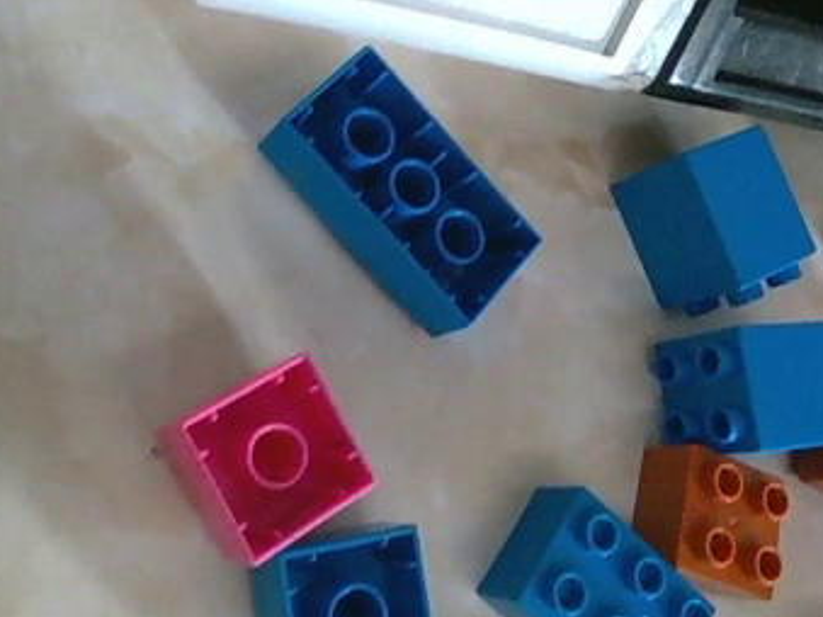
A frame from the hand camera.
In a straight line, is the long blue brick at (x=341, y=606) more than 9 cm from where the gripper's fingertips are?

yes

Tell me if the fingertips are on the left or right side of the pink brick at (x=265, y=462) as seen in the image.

right

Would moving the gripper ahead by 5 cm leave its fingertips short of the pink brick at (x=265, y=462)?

yes

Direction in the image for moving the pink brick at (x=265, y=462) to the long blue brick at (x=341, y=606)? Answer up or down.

down

